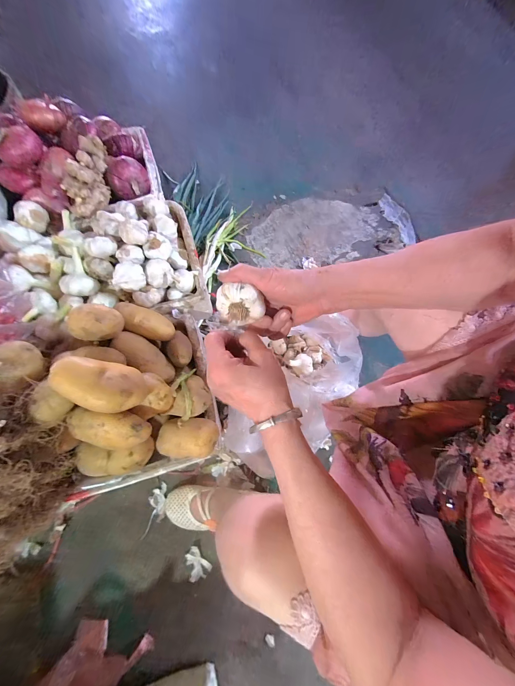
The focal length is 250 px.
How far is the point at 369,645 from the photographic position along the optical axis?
0.182 m

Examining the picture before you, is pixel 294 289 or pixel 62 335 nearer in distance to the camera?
pixel 294 289

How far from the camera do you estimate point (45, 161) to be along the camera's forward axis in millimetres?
565

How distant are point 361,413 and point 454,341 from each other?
6.99 inches

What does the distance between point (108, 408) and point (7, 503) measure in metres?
0.155

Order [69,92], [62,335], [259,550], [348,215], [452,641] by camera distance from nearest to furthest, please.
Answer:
1. [452,641]
2. [259,550]
3. [62,335]
4. [348,215]
5. [69,92]

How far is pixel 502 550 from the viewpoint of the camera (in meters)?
0.176

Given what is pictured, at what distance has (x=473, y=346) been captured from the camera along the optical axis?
31.3 cm

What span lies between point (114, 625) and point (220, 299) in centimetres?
84.9

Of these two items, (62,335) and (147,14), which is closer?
(62,335)

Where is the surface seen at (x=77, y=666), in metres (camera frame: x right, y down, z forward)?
(-0.412, 0.741, 0.574)

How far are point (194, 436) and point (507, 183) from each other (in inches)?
70.21

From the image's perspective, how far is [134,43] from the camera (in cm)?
129.5

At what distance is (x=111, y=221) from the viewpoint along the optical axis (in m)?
0.521

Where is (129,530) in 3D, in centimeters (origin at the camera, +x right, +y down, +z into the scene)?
(-33.5, 49.1, 65.4)

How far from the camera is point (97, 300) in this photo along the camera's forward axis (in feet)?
1.758

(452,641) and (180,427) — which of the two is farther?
(180,427)

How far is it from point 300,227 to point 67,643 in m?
1.327

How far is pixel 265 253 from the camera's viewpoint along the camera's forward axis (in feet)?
2.956

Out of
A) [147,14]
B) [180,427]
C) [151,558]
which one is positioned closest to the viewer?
[180,427]

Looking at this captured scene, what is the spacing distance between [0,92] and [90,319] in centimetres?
88.5

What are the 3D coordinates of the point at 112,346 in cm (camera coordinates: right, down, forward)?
(-26.0, 0.6, 44.4)

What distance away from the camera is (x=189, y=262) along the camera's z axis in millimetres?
591
